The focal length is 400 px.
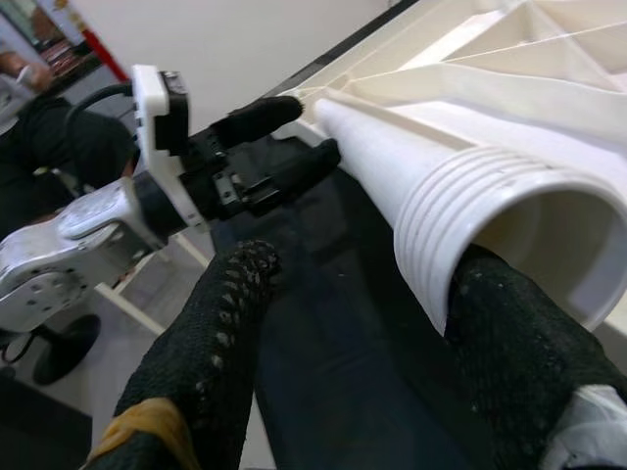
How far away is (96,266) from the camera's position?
0.875ft

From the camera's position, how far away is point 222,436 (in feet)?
0.206

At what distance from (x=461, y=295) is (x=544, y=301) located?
0.014 meters

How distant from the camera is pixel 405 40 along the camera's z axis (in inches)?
15.77

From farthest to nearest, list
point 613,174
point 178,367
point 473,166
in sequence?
point 613,174 → point 473,166 → point 178,367

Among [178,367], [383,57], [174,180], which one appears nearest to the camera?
[178,367]

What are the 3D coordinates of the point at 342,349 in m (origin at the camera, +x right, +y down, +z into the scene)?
(0.018, 0.065, 0.215)

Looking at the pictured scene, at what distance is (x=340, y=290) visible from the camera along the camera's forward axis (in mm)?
246

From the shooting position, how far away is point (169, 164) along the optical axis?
0.243 m

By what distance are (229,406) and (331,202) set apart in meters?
0.258

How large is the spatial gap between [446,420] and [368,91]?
0.285m

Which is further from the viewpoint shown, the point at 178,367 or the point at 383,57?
the point at 383,57

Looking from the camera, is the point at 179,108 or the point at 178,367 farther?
the point at 179,108

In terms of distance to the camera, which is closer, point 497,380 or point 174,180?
point 497,380

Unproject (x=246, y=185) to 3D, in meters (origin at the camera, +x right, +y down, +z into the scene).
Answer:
(-0.043, -0.031, 0.269)

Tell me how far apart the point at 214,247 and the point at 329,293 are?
0.494 feet

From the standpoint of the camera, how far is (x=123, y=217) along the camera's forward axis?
259 millimetres

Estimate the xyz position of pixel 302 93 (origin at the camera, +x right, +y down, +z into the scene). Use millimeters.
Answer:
(-7, -132, 380)

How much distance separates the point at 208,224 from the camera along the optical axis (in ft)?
0.895

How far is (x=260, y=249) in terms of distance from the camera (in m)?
0.094

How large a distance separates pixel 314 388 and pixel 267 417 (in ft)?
0.098

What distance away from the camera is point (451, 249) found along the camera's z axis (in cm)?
7.8

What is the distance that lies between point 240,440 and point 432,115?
0.900 feet
